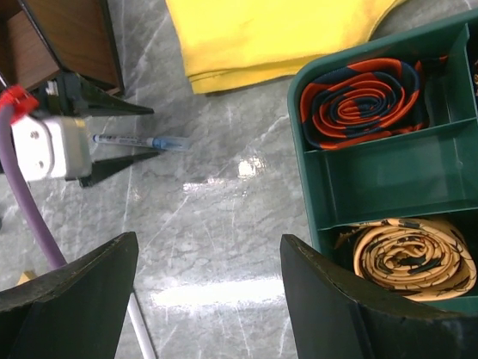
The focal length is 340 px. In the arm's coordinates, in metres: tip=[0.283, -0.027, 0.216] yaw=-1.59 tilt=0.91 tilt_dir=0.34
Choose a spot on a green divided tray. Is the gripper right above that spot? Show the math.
Green divided tray: at (429, 171)
Going straight down, the gripper lands at: (301, 208)
Gap right in the picture ~ 0.109 m
Gap up in the picture ~ 0.034 m
Picture right, in the arm's axes = (cos(yaw), sin(yaw)) = (cos(-1.59), sin(-1.59)) = (-0.019, -1.000)
Picture up, in the arm's axes = (-sin(yaw), cos(yaw)) = (1.000, -0.019)
Move = gap right * picture right + gap up * picture up = 0.109 * (-0.019, -1.000) + 0.034 * (1.000, -0.019) = (0.032, -0.110) m
Goal = tip + move = (0.283, -0.027) + (0.032, -0.110) = (0.315, -0.137) m
Length of the move = sqrt(0.032**2 + (-0.110)**2) = 0.115 m
Lined up (within 0.02 m)? 0.115 >= 0.02, so no
